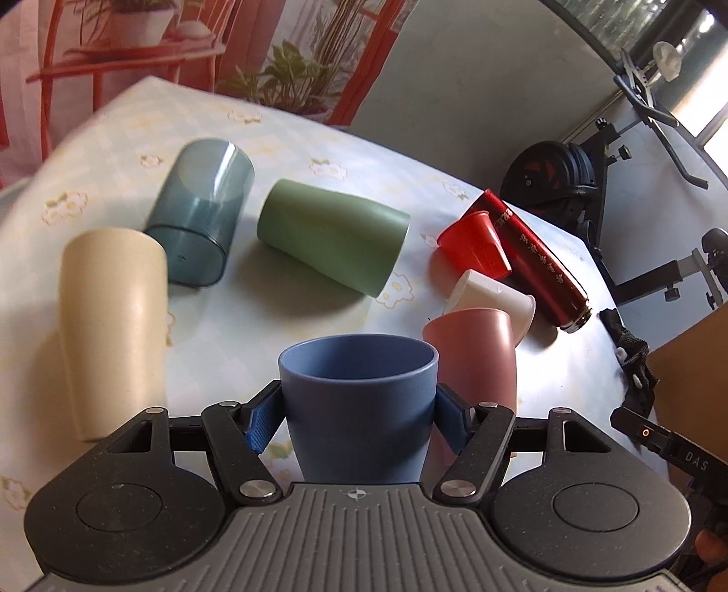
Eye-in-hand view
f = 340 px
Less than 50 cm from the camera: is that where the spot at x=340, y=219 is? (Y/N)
Y
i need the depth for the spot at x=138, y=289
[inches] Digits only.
5.8
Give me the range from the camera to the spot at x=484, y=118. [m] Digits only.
1.229
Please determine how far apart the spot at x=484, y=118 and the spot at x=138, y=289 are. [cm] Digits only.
150.1
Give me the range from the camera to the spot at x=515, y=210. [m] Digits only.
0.540
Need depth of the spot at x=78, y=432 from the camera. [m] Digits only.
0.110
